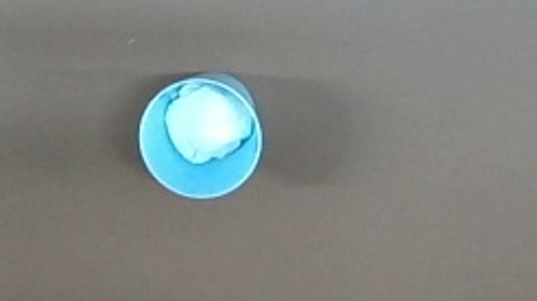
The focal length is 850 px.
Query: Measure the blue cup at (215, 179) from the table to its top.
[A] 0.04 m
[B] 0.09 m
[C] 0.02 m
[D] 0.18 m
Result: A
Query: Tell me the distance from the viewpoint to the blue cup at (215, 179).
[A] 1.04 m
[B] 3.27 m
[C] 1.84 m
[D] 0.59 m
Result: D
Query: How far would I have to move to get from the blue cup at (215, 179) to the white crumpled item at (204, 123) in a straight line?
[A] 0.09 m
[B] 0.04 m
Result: B
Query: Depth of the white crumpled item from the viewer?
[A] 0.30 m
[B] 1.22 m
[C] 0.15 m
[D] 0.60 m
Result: D
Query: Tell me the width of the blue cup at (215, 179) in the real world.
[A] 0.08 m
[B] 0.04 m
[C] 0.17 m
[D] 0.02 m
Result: A
